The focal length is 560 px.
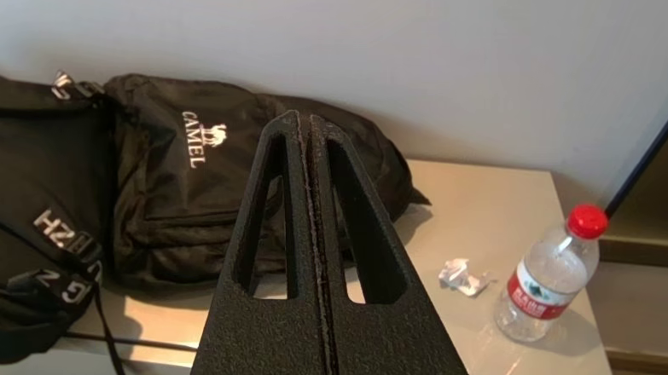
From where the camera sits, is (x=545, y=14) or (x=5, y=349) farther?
(x=545, y=14)

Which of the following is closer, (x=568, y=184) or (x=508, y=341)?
(x=508, y=341)

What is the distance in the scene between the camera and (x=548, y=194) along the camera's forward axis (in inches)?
34.09

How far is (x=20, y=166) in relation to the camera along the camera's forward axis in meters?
0.570

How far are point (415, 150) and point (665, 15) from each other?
0.354m

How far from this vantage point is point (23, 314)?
20.94 inches

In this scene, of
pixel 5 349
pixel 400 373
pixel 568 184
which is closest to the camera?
pixel 400 373

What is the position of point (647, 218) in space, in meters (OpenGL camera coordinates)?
(0.523, -0.050, -1.015)

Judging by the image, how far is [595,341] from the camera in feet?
2.344

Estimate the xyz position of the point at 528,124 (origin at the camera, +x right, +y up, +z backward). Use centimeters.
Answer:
(27.5, 9.3, -83.2)

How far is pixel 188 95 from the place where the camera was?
745 millimetres

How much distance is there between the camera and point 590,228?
568mm

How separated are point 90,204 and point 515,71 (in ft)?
1.873

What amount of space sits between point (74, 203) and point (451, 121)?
53.1 cm

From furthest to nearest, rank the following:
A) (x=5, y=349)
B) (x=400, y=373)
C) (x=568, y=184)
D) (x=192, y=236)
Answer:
(x=568, y=184)
(x=192, y=236)
(x=5, y=349)
(x=400, y=373)

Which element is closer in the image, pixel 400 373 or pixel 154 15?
pixel 400 373

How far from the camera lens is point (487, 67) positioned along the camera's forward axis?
75.7cm

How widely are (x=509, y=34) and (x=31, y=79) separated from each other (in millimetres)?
696

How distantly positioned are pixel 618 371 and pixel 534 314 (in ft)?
2.785

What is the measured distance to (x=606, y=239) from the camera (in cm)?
105.5

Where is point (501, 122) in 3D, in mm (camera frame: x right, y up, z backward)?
(237, 96, -831)

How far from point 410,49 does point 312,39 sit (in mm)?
129

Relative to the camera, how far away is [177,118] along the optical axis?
0.717 metres
